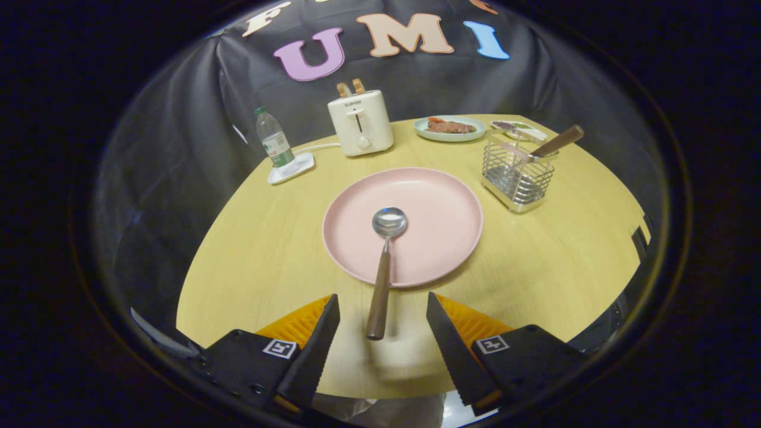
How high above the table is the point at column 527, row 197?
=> About 2.7 centimetres
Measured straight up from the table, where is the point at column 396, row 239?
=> About 0.0 centimetres
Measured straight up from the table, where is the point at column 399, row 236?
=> About 0.0 centimetres
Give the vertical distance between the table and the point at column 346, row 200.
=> About 1.8 centimetres
